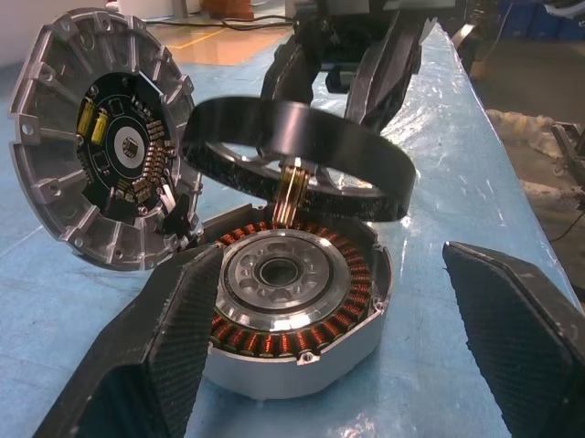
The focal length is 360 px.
1. Camera-to-pixel x=467, y=133 range?
A. 53.1 cm B. 21.7 cm C. 33.9 cm D. 13.8 cm
C.
2. Camera-to-pixel x=499, y=353 range?
A. 3.8 cm B. 7.7 cm
B.
3. Camera-to-pixel x=240, y=73 range?
A. 17.5 cm B. 50.7 cm C. 29.8 cm D. 10.3 cm
B.
4. Camera-to-pixel x=168, y=137 range?
A. 9.4 cm B. 3.6 cm C. 15.2 cm D. 5.8 cm
C.
5. Camera-to-pixel x=218, y=389 range?
A. 5.4 cm B. 3.4 cm C. 13.6 cm D. 8.6 cm
C.
6. Camera-to-pixel x=425, y=256 range?
A. 9.0 cm B. 19.7 cm C. 4.1 cm D. 1.9 cm
B.
7. Based on this photo, what's the distance between pixel x=499, y=353 and pixel x=425, y=256?
A. 6.2 cm B. 12.4 cm
B.
